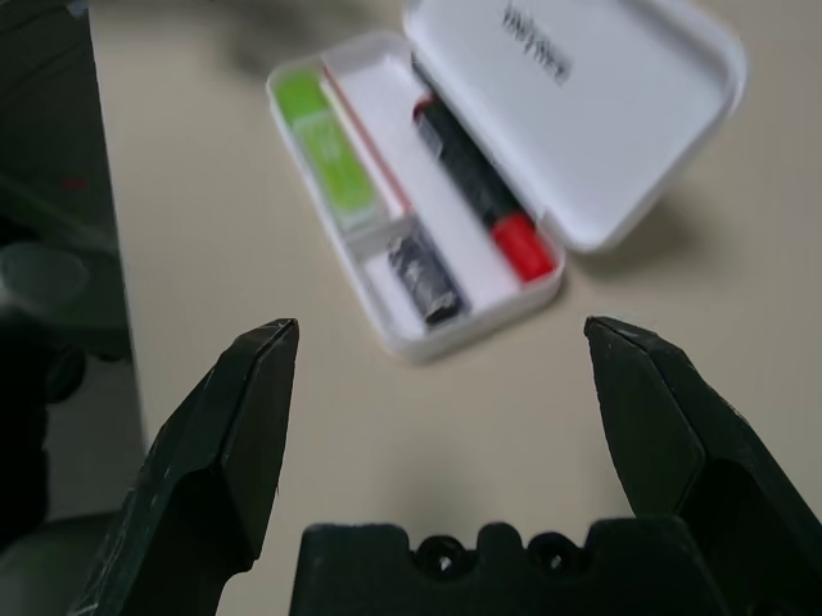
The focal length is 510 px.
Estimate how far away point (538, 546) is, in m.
0.063
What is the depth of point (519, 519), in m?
0.179
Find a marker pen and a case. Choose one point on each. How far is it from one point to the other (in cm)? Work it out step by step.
Marker pen: at (475, 176), depth ≈ 23.5 cm
Case: at (588, 99), depth ≈ 20.2 cm
Offset across the image ≈ 4.7 cm
Depth offset = 23.5 - 20.2 = 3.3 cm
Straight-line distance = √(offset across the image² + depth offset²) = √(4.7² + 3.3²) = 5.7 cm
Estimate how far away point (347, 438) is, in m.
0.197
